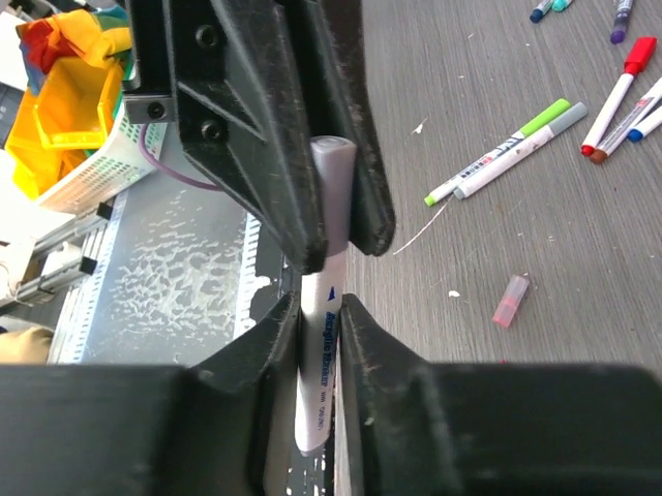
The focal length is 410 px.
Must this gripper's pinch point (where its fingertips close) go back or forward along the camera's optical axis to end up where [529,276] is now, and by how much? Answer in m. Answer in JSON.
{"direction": "forward", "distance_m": 0.160}

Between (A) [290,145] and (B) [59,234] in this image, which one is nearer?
(A) [290,145]

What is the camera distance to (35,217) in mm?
940

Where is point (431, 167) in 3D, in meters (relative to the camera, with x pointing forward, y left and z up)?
(0.400, -0.105, 0.084)

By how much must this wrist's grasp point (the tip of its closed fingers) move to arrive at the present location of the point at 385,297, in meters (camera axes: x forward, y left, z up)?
(0.223, -0.057, -0.023)

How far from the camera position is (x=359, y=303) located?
130 millimetres

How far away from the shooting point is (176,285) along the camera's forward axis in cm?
56.1

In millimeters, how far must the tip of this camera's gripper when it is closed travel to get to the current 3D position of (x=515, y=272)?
225

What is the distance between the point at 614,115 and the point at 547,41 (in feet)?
0.363

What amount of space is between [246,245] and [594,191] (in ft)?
1.205

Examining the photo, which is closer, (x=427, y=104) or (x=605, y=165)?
(x=605, y=165)

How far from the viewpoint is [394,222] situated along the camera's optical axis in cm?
10.4

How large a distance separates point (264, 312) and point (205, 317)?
0.322ft

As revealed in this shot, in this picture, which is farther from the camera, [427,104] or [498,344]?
[427,104]

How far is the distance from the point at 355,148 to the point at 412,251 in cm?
28.5

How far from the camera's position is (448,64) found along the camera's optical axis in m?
0.440

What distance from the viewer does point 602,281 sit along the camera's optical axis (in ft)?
0.918

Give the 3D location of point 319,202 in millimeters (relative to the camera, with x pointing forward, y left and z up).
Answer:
(98, 2, 12)

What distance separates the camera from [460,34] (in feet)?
1.468

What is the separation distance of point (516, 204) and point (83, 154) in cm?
75.9

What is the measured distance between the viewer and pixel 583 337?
273mm

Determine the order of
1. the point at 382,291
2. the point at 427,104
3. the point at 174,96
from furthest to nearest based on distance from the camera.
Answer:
the point at 427,104 > the point at 382,291 > the point at 174,96

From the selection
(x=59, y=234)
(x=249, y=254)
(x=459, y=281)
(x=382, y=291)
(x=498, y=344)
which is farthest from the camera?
(x=59, y=234)

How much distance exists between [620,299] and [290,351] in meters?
0.261

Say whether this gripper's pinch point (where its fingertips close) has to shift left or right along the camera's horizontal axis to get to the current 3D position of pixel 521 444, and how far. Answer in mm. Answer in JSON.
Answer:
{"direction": "right", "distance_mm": 17}

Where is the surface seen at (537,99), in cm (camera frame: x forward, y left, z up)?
(36.3, -19.1, 13.8)

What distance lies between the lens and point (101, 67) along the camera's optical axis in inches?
28.07
